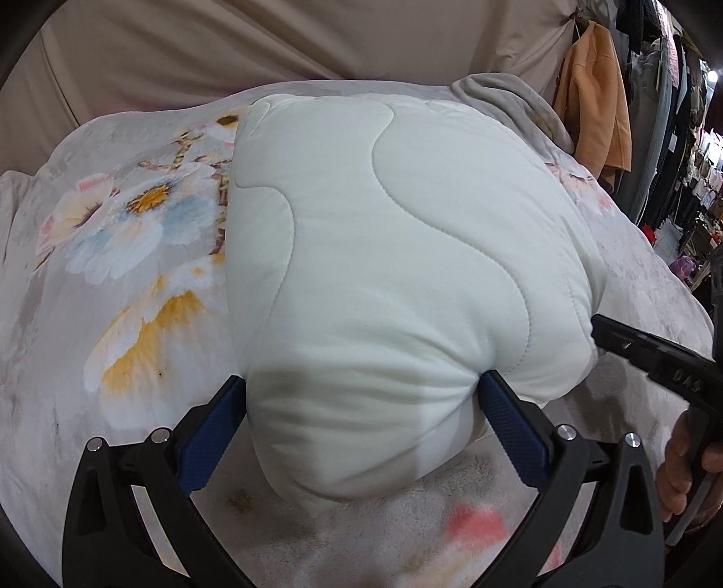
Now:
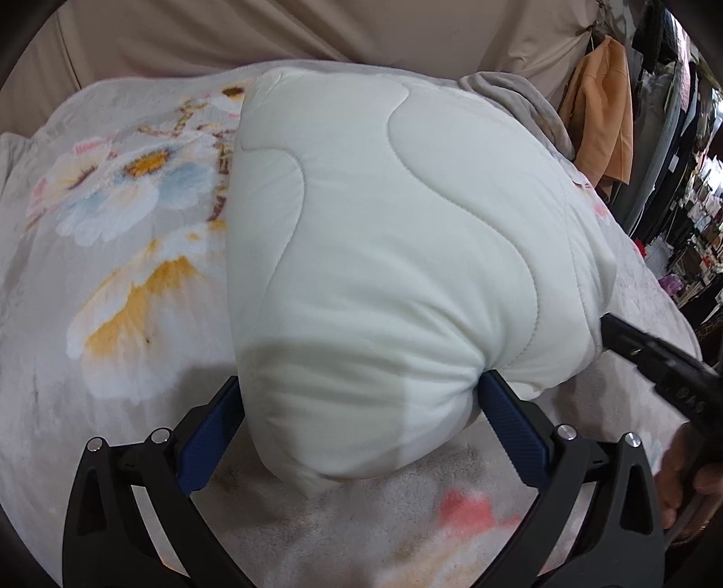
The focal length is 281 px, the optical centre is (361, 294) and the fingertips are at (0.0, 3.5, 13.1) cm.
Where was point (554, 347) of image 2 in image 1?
[551, 359]
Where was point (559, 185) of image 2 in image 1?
[549, 195]
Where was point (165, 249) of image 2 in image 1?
[171, 285]
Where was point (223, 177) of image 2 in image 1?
[223, 209]
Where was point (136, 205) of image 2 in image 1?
[141, 242]
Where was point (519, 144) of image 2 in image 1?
[507, 157]
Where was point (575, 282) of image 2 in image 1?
[567, 294]
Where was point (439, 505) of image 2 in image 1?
[448, 520]
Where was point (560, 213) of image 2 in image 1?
[549, 225]
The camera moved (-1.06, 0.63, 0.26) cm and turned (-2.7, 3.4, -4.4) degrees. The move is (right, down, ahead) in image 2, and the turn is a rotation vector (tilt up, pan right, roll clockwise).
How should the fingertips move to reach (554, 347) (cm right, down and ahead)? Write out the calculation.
Match in image 1: (551, 359)
Lens distortion: noticeable, but triangulation still works here
Corrected for the turn = (551, 359) rotated by (2.7, -3.4, 4.4) degrees = (521, 356)
Disparity in x = 521 − 554 = -33 px
Pixels from centre = 521 − 361 = 160 px
Depth = (focal length × move right − pixels from centre × move ahead) / disparity = (281 × (-1.06) − 160 × 0.26) / (-33) = (-297.86 − 41.6) / (-33) = -339.46 / (-33) = 10.3 cm
Right of the camera ≈ 8.7 cm
Down from the camera ≈ 2.4 cm
From the fingertips = (right, down, depth) − fingertips = (8.7, 2.4, 10.3) − (0.0, 3.5, 13.1) = (8.7, -1.1, -2.8) cm
Between the fingers? no
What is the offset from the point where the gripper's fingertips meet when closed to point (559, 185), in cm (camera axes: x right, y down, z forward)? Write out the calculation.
Match in image 1: (549, 195)
Lens distortion: too large to triangulate
Estimated depth ≈ 12.3 cm
Right of the camera ≈ 11.5 cm
Down from the camera ≈ -6.3 cm
From the fingertips = (right, down, depth) − fingertips = (11.5, -6.3, 12.3) − (0.0, 3.5, 13.1) = (11.5, -9.8, -0.8) cm
Between the fingers? no
